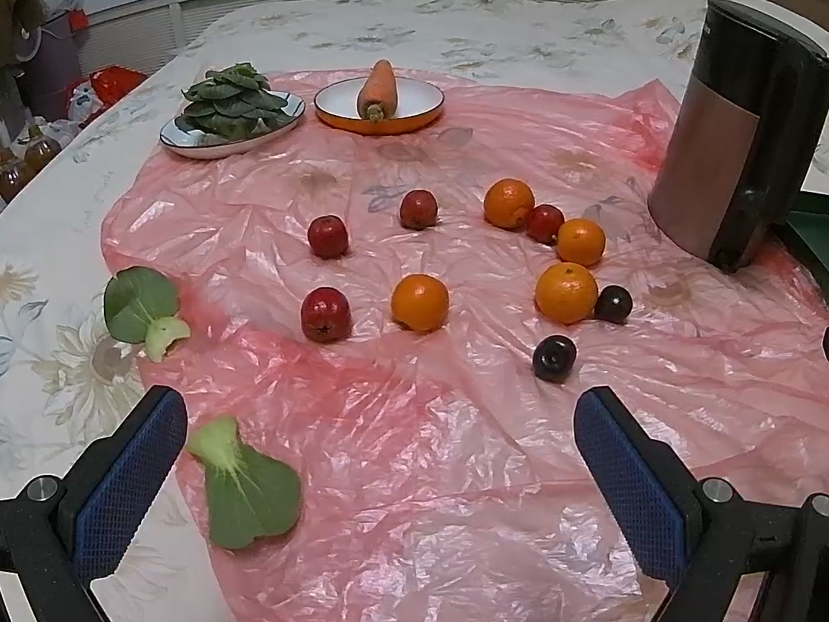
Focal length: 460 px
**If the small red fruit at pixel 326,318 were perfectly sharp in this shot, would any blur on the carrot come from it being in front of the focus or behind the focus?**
behind the focus

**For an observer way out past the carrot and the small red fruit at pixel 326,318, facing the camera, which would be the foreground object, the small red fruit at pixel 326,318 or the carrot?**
the carrot

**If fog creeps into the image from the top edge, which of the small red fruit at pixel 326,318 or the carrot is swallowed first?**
the carrot

